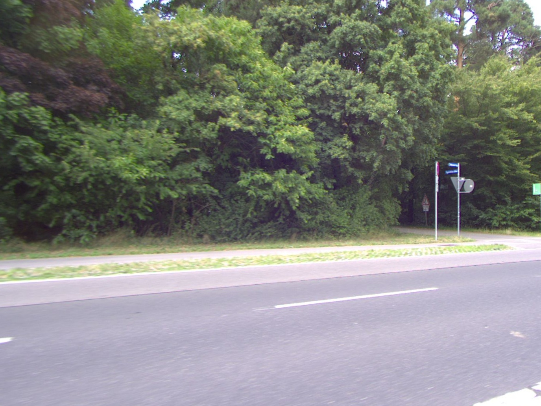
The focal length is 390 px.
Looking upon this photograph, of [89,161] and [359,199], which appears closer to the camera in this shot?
[89,161]

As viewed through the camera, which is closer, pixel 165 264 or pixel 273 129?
pixel 165 264

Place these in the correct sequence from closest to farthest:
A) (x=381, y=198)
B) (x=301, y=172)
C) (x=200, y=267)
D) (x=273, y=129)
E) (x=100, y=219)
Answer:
(x=200, y=267) → (x=100, y=219) → (x=273, y=129) → (x=301, y=172) → (x=381, y=198)

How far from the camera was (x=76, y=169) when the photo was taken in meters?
11.5

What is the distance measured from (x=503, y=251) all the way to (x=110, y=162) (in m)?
11.6

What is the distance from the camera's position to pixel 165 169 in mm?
12897

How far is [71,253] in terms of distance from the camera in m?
10.8

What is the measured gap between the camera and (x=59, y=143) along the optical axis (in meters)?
11.2

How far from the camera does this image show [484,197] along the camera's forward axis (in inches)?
969

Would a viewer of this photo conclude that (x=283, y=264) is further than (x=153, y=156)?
No

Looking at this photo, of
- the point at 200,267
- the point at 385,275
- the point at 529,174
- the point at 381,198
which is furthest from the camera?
the point at 529,174

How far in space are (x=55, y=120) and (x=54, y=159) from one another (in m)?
1.12

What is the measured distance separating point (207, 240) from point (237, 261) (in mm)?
5350

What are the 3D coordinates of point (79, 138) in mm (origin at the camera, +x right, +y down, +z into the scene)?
(-5871, -1928, 12489)

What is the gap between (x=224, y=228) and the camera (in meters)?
14.5

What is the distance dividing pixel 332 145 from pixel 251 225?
4.56 m

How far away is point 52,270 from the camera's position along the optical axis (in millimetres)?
7686

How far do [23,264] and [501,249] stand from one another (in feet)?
41.0

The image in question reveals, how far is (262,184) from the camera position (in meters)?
14.5

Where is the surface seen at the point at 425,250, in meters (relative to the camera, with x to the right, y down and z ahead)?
(4.47, 1.32, 10.86)

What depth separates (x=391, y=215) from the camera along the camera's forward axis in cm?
1938

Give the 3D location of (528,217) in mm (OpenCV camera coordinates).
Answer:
(16296, 924, 23282)

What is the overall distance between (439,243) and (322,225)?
4705 millimetres
